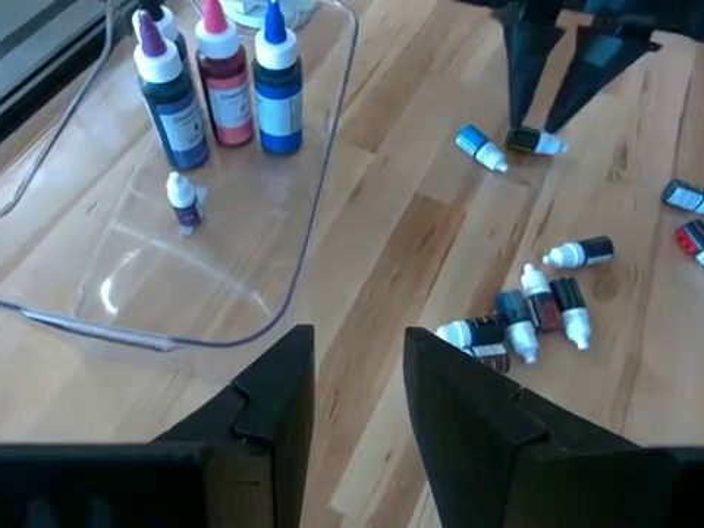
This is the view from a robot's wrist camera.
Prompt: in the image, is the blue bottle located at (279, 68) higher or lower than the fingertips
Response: higher

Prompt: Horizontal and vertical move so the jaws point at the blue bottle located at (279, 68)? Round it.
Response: left: 2 in; up: 3 in

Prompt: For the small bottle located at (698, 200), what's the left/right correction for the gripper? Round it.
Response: right: 11 in

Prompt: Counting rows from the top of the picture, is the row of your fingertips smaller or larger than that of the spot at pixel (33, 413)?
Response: smaller

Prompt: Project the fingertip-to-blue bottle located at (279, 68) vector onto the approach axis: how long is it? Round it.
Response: 10 in

